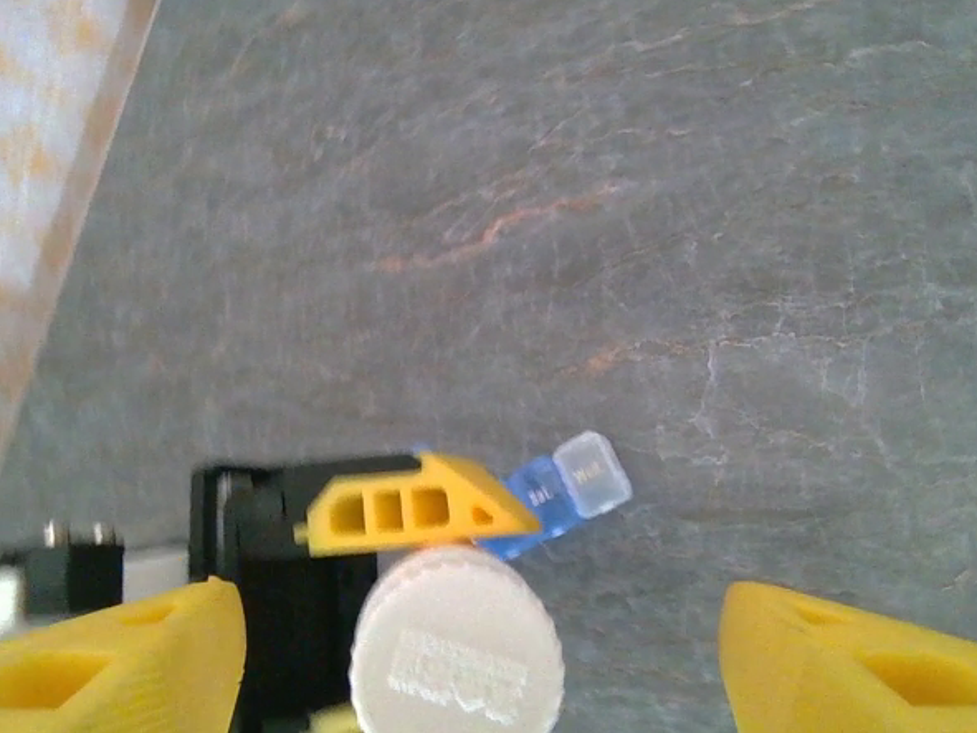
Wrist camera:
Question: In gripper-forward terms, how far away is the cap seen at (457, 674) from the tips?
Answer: 15 mm.

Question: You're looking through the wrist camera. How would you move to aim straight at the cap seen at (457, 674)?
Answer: Left: 5 mm, then down: 32 mm.

